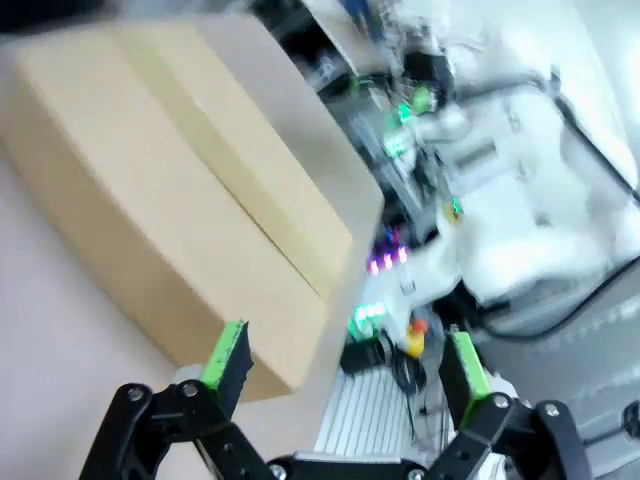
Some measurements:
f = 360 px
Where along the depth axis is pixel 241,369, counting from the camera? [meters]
0.137 m
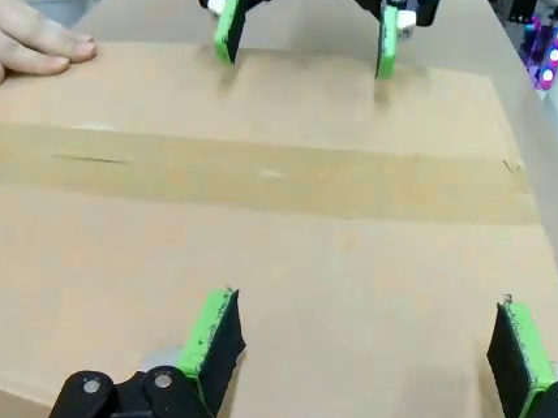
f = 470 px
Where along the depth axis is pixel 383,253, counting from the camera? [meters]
0.180 m
